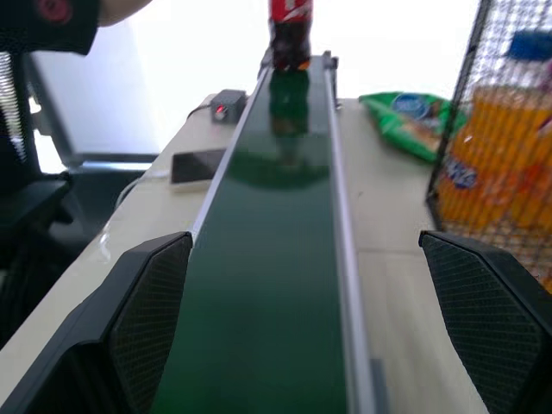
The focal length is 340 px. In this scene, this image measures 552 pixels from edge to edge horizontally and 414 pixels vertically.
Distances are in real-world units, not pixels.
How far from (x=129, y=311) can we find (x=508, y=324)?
0.237 feet

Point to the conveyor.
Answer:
(277, 285)

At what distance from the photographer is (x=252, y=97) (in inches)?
16.05

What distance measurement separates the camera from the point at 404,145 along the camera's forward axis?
42.0 cm

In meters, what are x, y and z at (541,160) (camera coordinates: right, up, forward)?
(0.177, 0.032, 0.223)

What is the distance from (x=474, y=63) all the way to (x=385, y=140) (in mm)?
204

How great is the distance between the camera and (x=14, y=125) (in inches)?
28.24

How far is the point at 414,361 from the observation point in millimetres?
211

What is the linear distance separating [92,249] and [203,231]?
0.17 metres

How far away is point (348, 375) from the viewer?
0.13m

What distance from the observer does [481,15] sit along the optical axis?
24.9 centimetres

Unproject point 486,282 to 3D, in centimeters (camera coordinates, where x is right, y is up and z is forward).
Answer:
(4.5, -1.6, 7.2)

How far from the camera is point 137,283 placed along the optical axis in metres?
0.07

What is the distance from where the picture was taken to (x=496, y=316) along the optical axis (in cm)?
6.8

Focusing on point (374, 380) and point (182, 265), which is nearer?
point (182, 265)

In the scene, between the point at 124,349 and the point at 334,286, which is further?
the point at 334,286

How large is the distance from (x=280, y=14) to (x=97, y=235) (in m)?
0.35

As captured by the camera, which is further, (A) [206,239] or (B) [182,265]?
(A) [206,239]
